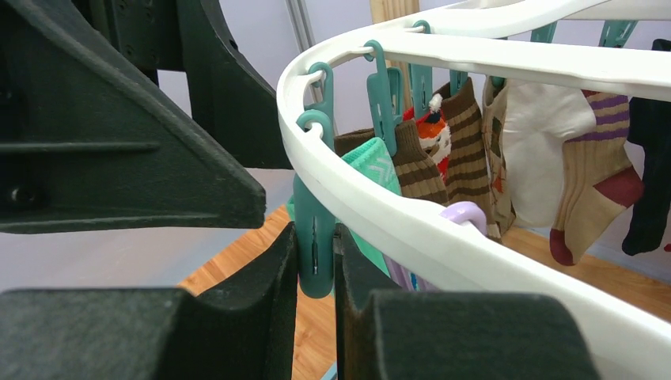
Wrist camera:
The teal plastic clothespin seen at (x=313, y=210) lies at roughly 12.4 centimeters from the camera.
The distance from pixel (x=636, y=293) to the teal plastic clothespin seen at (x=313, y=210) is 61.5 centimeters.
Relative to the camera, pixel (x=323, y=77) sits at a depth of 16.6 centimeters.
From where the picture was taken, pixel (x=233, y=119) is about 16.8 centimeters away.
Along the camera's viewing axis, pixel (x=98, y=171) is 9.9 centimeters out.
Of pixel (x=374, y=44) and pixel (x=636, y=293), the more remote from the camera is pixel (x=636, y=293).
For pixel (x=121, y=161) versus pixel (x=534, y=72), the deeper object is pixel (x=534, y=72).
